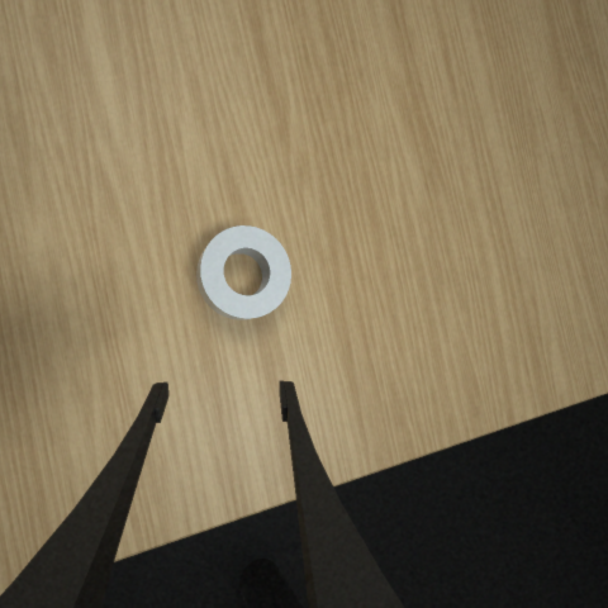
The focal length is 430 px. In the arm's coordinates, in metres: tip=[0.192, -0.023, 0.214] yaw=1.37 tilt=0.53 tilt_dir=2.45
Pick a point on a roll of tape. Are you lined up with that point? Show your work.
Roll of tape: pixel (266, 261)
Spot straight below the gripper: (179, 365)
Error right in the image ≈ 0.056 m
Error up in the image ≈ 0.069 m
Image right, in the arm's axes = (cos(yaw), sin(yaw)) = (cos(1.37), sin(1.37)) = (0.199, 0.980)
Image up, in the arm's axes = (-sin(yaw), cos(yaw)) = (-0.980, 0.199)
Move = error right × image right + error up × image up = 0.056 × (0.199, 0.980) + 0.069 × (-0.980, 0.199) = (-0.056, 0.069) m
New position = tip + move = (0.192, -0.023) + (-0.056, 0.069) = (0.136, 0.046) m
Length of the move = √((-0.056)² + 0.069²) = 0.089 m
Lined up (within 0.02 m)? 0.089 ≥ 0.02, so no
